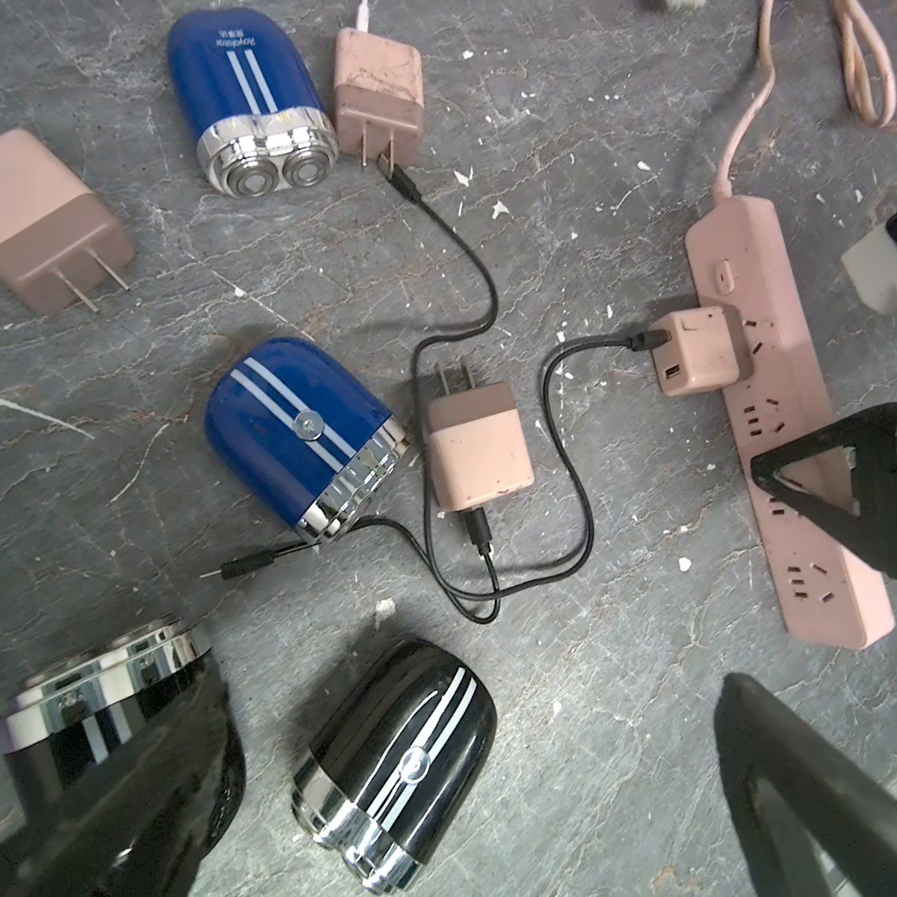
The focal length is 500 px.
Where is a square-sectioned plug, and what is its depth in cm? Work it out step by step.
Position in the image: (705, 359)
Endpoints: (652, 360), (745, 338)
Size in the image = √((745 − 652)² + (360 − 338)²) = 96 px
Physical size ≈ 5.2 cm
Distance = focal length × physical size / size in the image = 500 × 5.2 / 96 = 27.1 cm
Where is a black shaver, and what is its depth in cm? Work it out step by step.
Position in the image: (386, 777)
Endpoints: (325, 724), (462, 802)
Size in the image = √((462 − 325)² + (802 − 724)²) = 158 px
Physical size ≈ 5.5 cm
Distance = focal length × physical size / size in the image = 500 × 5.5 / 158 = 17.4 cm
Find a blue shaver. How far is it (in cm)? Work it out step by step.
Position in the image: (266, 144)
Endpoints: (188, 120), (311, 79)
Size in the image = √((311 − 188)² + (120 − 79)²) = 130 px
Physical size ≈ 5.2 cm
Distance = focal length × physical size / size in the image = 500 × 5.2 / 130 = 20.0 cm
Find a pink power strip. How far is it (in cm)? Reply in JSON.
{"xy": [780, 406], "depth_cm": 26.5}
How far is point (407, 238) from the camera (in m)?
0.249
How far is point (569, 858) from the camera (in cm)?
21.6
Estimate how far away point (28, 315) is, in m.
0.189
